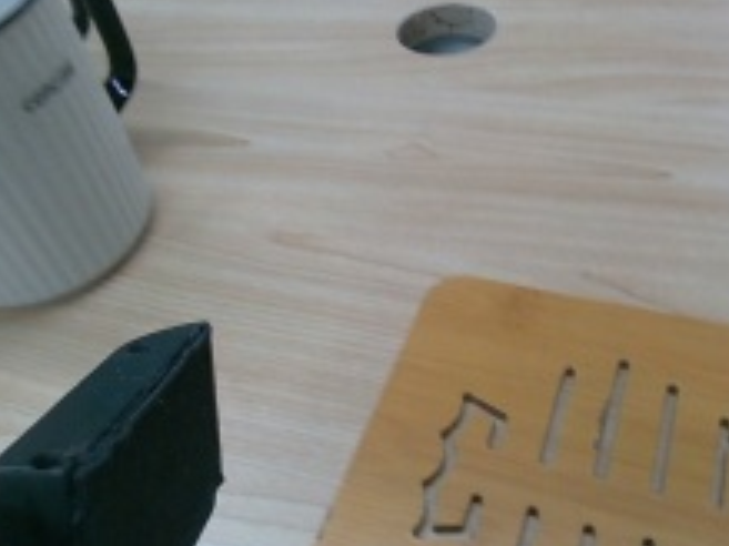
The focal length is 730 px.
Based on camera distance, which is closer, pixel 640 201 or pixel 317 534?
pixel 317 534

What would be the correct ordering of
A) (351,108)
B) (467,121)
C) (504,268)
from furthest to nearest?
(351,108) > (467,121) > (504,268)

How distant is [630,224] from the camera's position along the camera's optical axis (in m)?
0.255

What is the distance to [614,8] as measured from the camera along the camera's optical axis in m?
0.357

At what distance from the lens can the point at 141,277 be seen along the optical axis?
27.6 cm

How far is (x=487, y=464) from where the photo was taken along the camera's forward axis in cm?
19.7

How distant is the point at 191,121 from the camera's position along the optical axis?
34.4cm

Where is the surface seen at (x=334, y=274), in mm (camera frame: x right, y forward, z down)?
(-10, 261, 1)

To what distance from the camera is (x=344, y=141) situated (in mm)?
314

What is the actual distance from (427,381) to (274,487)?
0.180ft

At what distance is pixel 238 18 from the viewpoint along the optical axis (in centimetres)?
40.7

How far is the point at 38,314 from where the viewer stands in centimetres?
27.1

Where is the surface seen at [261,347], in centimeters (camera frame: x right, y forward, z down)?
(-3.4, 24.3, 2.5)

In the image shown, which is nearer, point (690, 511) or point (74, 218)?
point (690, 511)

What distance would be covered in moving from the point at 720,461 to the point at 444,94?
201 millimetres

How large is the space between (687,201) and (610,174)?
0.031 m

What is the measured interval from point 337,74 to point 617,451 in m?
0.229

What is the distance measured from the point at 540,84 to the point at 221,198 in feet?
0.485

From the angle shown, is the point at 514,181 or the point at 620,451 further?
the point at 514,181

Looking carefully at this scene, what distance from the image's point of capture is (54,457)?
0.217ft

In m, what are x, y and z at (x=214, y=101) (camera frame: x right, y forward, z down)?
(-0.069, 0.351, -0.080)

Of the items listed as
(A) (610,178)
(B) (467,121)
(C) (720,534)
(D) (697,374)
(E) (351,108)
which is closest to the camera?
(C) (720,534)

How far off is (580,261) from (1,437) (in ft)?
0.650
